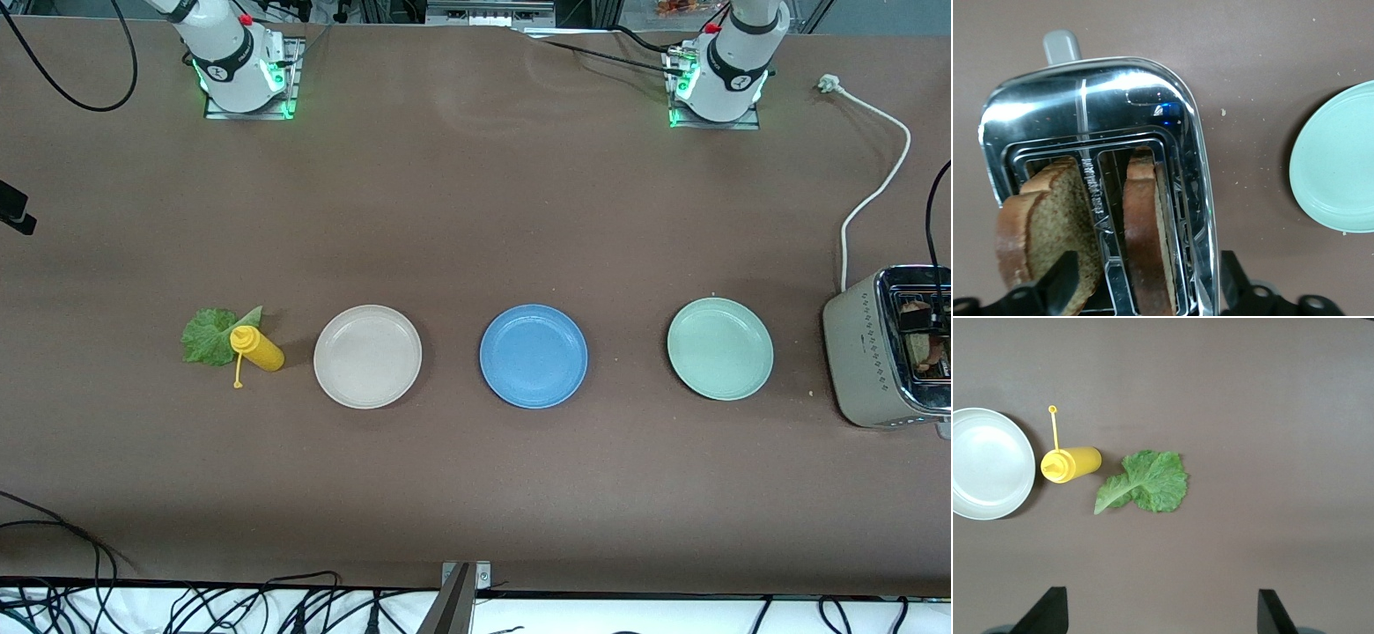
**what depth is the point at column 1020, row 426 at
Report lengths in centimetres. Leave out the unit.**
60.2

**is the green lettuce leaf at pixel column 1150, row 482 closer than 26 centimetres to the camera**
no

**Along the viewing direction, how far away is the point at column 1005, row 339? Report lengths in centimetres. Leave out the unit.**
58.7

